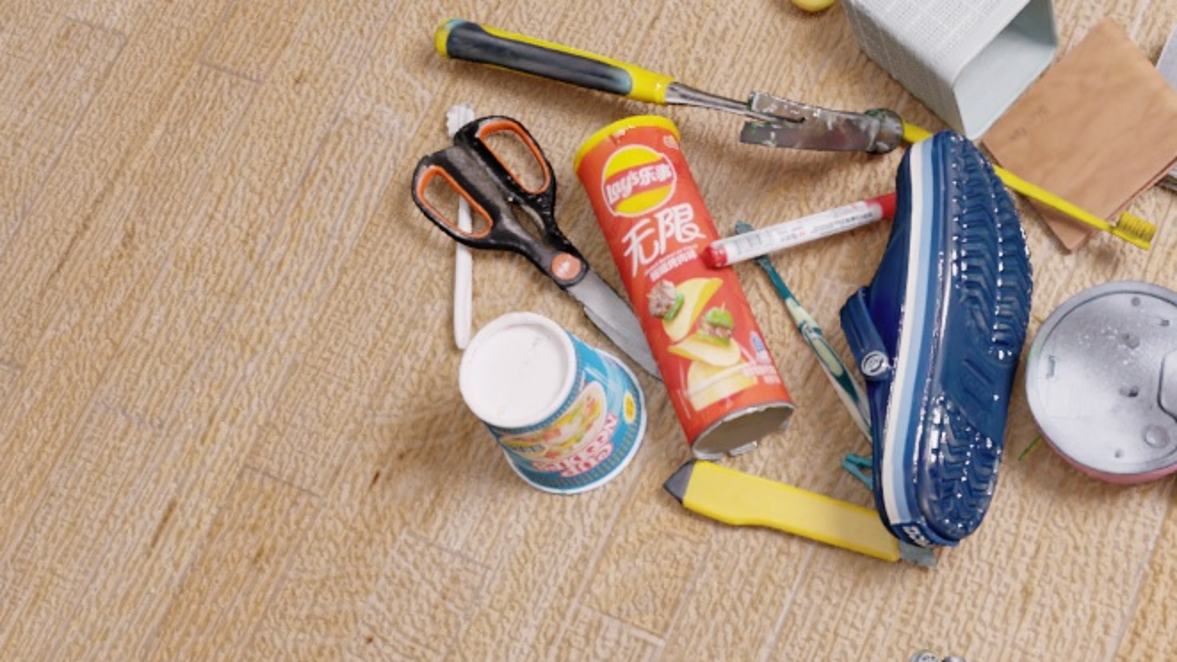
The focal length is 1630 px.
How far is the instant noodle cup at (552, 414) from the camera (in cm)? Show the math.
Edges: (497, 317), (613, 478)
Real span parallel to the image plane ≈ 12.0 cm
Span in the image = √((613 − 497)² + (478 − 317)²) = 198 px
Depth = focal length × real span / span in the image = 1630 × 12.0 / 198 = 98.8 cm
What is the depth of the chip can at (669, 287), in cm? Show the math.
Edges: (610, 124), (749, 447)
Real span parallel to the image plane ≈ 21.9 cm
Span in the image = √((749 − 610)² + (447 − 124)²) = 352 px
Depth = focal length × real span / span in the image = 1630 × 21.9 / 352 = 101.4 cm
